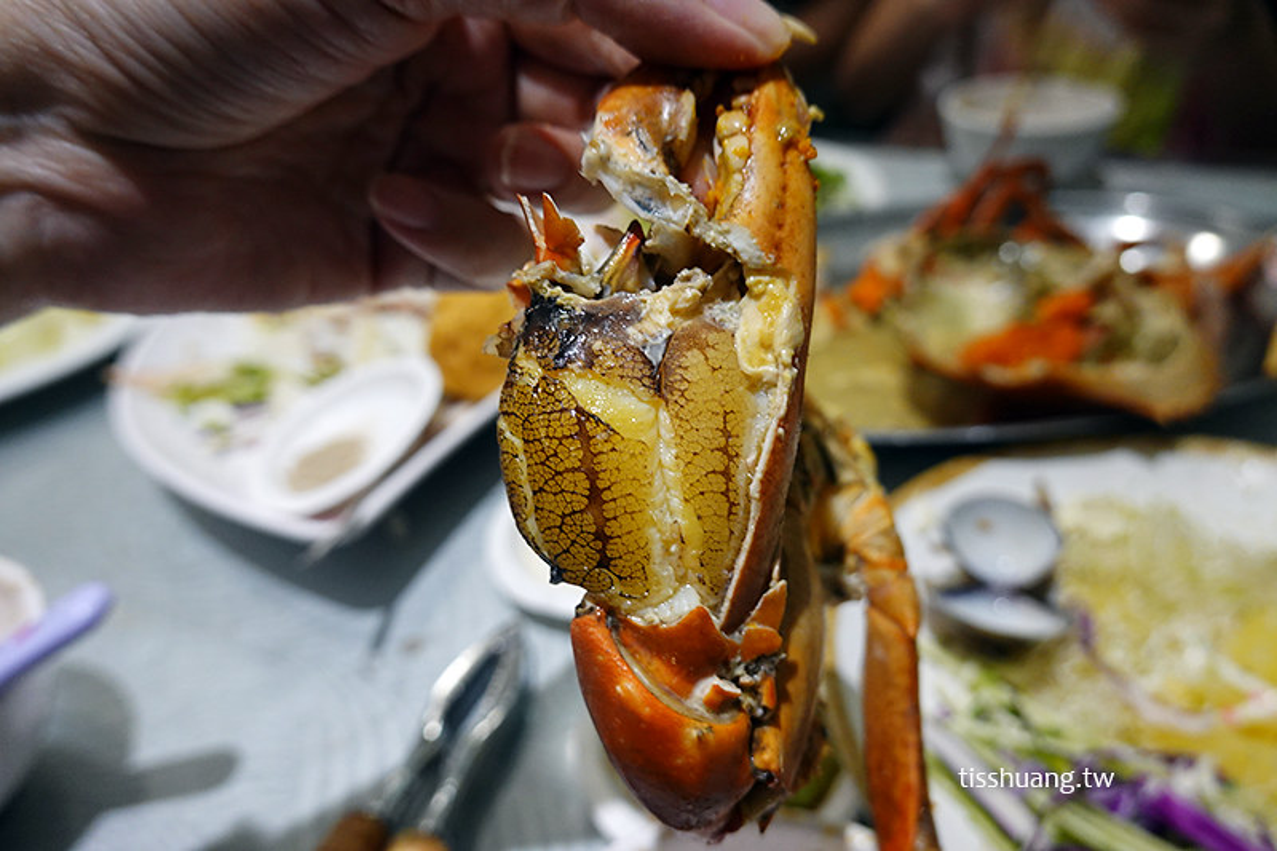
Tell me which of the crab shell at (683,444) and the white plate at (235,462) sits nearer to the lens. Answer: The crab shell.
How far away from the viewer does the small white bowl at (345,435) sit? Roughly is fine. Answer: 48 centimeters.
